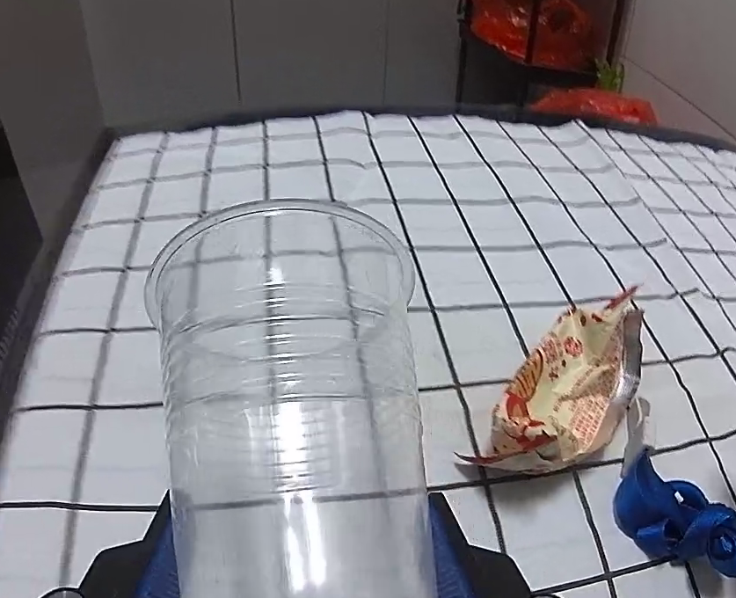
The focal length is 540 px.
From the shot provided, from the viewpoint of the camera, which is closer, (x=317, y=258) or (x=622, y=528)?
(x=317, y=258)

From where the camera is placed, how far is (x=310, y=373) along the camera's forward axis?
0.315ft

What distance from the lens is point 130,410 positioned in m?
0.203

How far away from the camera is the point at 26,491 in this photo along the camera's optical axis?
0.168 m

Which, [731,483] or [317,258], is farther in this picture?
[731,483]

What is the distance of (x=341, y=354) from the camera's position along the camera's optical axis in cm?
10.0

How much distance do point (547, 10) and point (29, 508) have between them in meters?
1.023

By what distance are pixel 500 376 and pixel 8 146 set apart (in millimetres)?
837

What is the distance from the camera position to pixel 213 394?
94mm

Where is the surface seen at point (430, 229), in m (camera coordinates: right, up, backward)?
(0.036, 0.041, -0.310)

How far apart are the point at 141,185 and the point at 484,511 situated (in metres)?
0.289

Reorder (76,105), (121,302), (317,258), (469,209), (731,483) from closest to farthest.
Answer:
(317,258)
(731,483)
(121,302)
(469,209)
(76,105)

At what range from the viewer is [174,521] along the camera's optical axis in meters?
0.089

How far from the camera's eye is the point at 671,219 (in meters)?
0.352

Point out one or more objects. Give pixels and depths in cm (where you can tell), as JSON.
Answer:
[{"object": "checked tablecloth", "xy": [570, 201], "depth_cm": 34.9}, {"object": "clear plastic cup", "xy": [293, 448]}, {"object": "red-and-cream snack wrapper", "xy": [561, 395], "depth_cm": 21.3}]

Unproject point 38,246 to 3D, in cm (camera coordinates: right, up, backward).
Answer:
(-57.5, 10.9, -82.2)

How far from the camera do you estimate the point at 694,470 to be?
7.76 inches

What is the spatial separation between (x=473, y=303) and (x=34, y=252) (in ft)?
2.752
